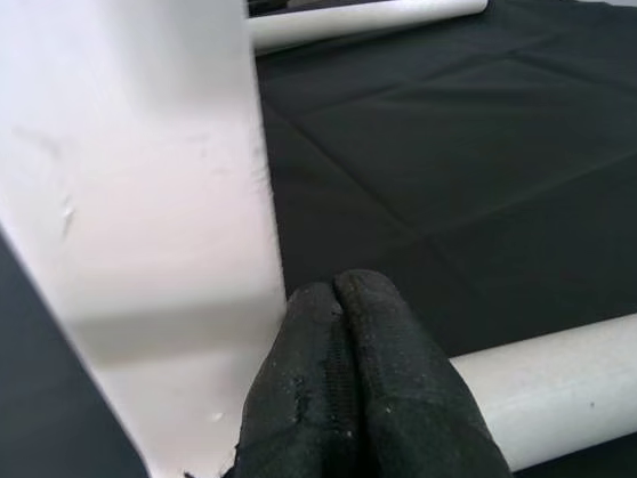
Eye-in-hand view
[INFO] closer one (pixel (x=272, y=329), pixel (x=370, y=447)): pixel (x=370, y=447)
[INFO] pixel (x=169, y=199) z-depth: 7 centimetres
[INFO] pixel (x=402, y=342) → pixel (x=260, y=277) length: 3 centimetres
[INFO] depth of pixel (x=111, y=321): 8 centimetres
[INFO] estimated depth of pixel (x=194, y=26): 7 centimetres
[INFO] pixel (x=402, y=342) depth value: 7 centimetres
